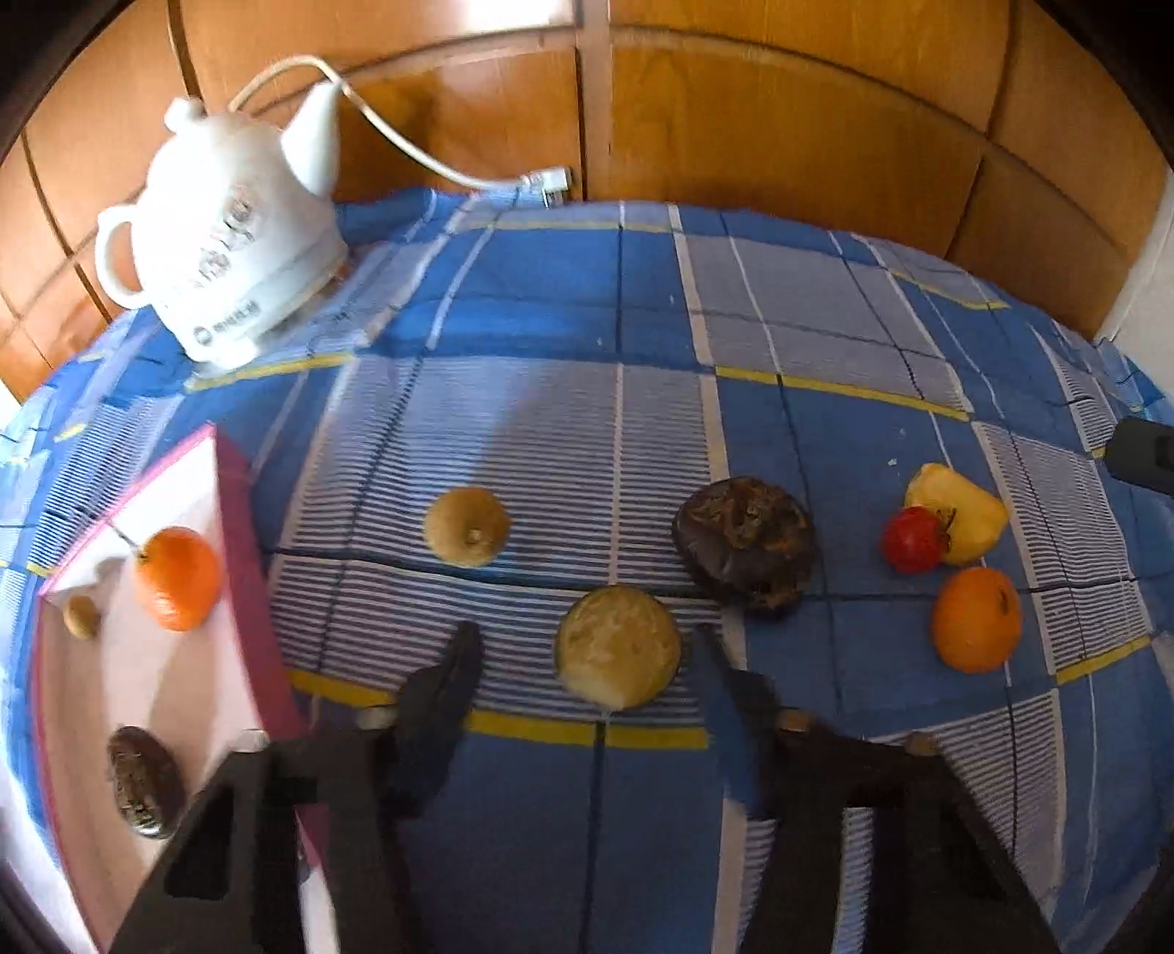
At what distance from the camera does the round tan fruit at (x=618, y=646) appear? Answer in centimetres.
11.0 centimetres
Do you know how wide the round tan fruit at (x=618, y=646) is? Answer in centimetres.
3.3 centimetres
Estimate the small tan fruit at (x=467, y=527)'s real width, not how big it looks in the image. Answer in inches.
1.0 inches
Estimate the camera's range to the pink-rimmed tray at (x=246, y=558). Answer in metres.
0.135 metres
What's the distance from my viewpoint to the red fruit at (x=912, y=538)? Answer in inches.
5.2 inches
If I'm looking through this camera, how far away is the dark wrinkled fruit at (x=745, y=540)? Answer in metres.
0.126 metres
